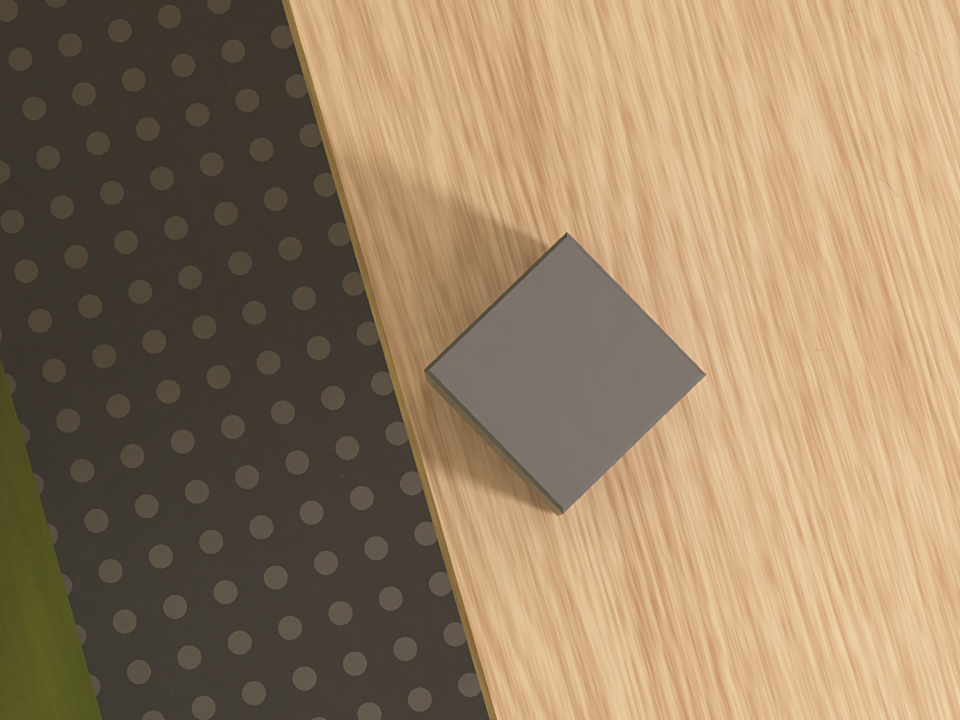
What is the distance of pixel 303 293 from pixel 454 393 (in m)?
0.780

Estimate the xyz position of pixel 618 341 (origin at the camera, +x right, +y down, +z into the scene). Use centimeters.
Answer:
(3.5, -0.5, 72.2)

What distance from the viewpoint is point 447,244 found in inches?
30.49

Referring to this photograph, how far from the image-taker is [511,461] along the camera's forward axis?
0.724 metres

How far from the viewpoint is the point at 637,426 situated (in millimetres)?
720

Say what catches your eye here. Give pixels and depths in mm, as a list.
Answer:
- block [563, 374]: 721 mm

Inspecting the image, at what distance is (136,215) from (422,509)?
217mm

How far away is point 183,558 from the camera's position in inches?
58.49

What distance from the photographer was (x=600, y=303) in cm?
72.2

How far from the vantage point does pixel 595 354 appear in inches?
28.40

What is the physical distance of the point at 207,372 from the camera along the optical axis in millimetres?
1492

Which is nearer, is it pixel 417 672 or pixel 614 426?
pixel 614 426

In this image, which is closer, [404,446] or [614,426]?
[614,426]

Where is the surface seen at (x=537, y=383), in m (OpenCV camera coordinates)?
(0.015, 0.006, 0.721)

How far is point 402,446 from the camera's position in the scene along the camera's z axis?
4.887 ft

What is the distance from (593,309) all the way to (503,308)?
2.3cm

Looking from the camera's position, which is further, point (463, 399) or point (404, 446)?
point (404, 446)

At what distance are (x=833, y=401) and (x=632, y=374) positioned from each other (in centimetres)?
7.7
